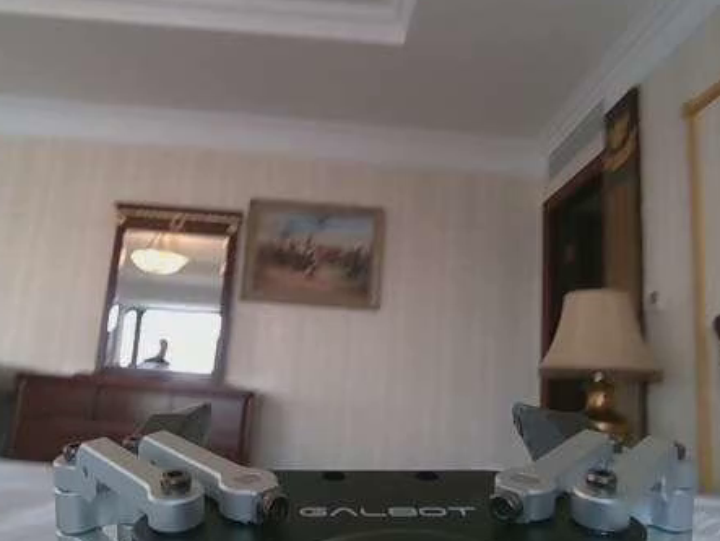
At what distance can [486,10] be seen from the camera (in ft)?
8.689

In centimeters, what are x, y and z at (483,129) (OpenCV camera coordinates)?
(71.3, -82.0, 371.7)

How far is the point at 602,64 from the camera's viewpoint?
293.8 cm

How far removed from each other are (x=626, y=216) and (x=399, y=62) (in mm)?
1269

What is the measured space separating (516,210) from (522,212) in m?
0.039

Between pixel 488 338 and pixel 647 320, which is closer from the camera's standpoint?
pixel 647 320

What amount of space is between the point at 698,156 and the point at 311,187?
2.084 metres

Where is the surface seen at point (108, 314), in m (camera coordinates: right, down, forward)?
(-1.386, 0.242, 3.441)

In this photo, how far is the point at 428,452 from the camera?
11.364 feet

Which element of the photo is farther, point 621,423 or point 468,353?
point 468,353

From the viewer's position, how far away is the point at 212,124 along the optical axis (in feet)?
12.112

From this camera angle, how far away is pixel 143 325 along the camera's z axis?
3.456m

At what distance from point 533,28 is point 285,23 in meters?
1.090

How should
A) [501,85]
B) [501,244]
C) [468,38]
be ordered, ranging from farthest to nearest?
[501,244], [501,85], [468,38]

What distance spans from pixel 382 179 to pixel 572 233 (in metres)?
1.113

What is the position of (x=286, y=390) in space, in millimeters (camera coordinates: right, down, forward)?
(-402, 660, 3477)

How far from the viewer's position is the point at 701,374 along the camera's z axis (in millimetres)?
2084

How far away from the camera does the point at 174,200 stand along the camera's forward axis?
3645 mm

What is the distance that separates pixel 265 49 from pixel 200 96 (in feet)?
2.134

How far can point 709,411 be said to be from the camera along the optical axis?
6.607 ft

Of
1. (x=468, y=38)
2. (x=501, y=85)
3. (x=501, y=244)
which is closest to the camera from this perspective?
(x=468, y=38)

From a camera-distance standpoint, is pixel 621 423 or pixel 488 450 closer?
pixel 621 423

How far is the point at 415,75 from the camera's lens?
3.168 m
